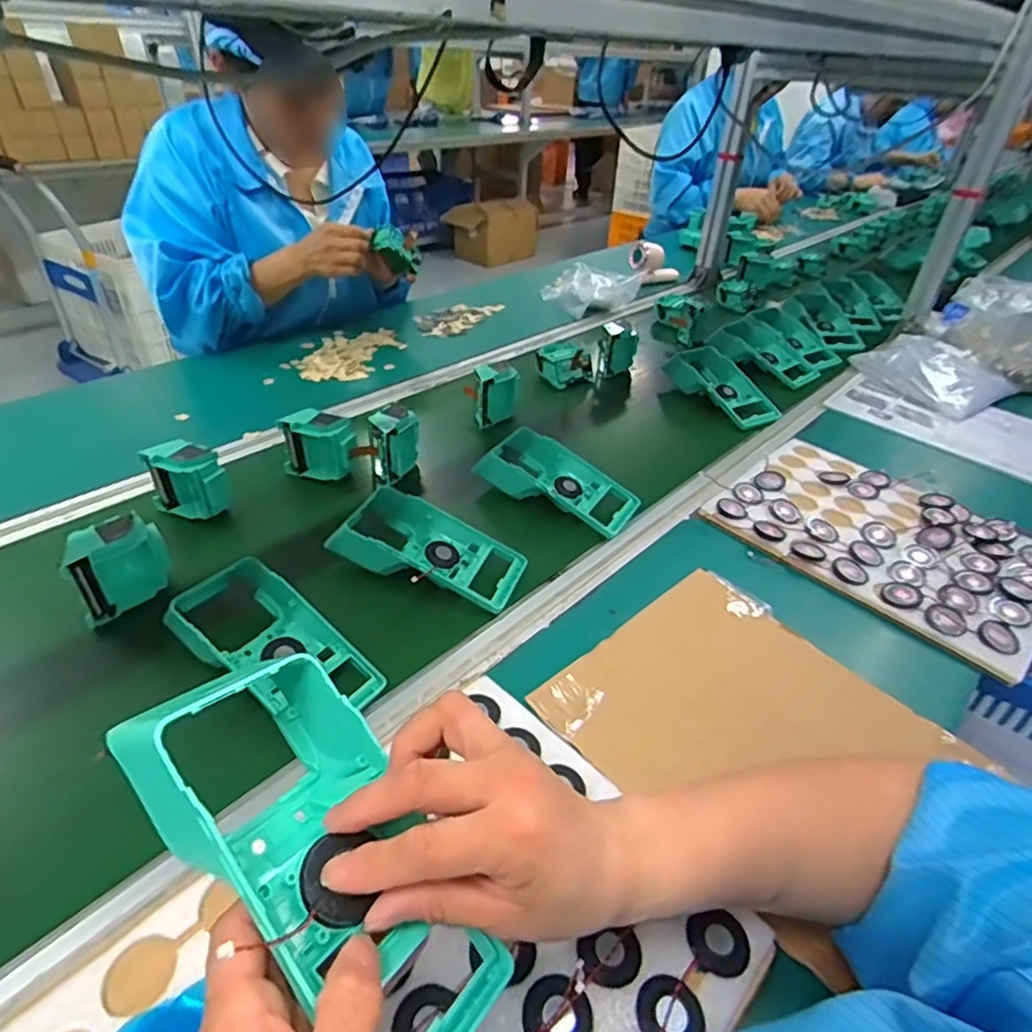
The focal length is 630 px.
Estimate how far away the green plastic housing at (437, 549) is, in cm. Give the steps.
Endpoints: (349, 515), (512, 596)
Actual size ≈ 17.8 cm
Size in the image = sqrt((512 - 349)^2 + (596 - 515)^2) = 182 px
Distance from the camera = focal length * actual size / size in the image = 630 * 17.8 / 182 = 61.6 cm
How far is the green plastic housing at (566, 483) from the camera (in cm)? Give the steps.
Endpoints: (492, 448), (632, 518)
Actual size ≈ 18.2 cm
Size in the image = sqrt((632 - 492)^2 + (518 - 448)^2) = 157 px
Distance from the camera = focal length * actual size / size in the image = 630 * 18.2 / 157 = 73.0 cm
